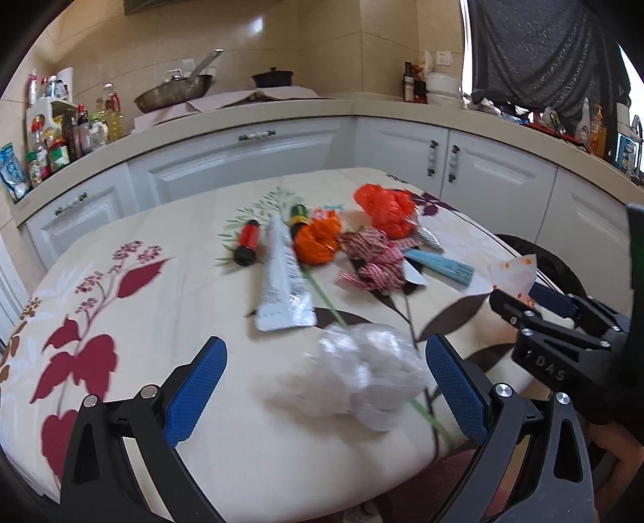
What's the depth to point 164,233?

31.4 centimetres.

Work out whether point 490,177 or point 330,477 is the more distant one.

Point 490,177.

How far from the camera would you say point 188,283 is?

21.9 centimetres.

I want to know how far point 490,177 is from point 188,283.

72.8 centimetres.

What's the depth to point 223,335?

17.0 centimetres.

Point 469,327 — depth?

16.8 centimetres.

